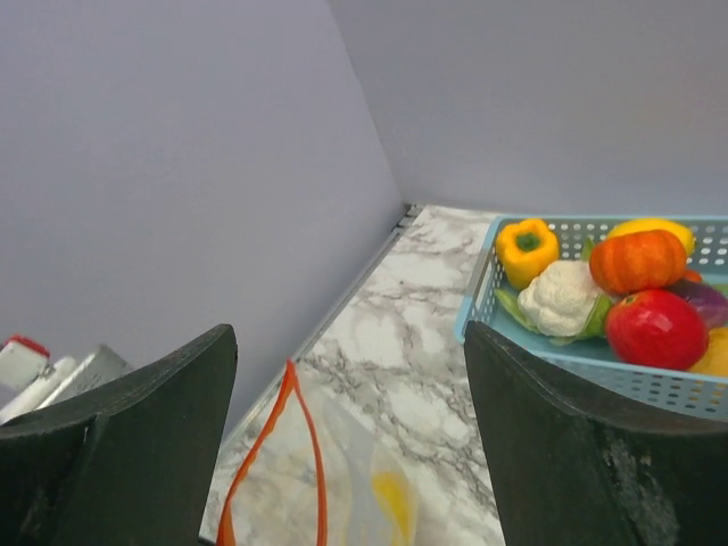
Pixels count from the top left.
the orange pumpkin at 643,261 aperture needed = 5.3 centimeters
camera range to the cauliflower at 557,302 = 47.3 centimeters
estimated depth of the orange pumpkin at 643,261 = 40.4 centimeters
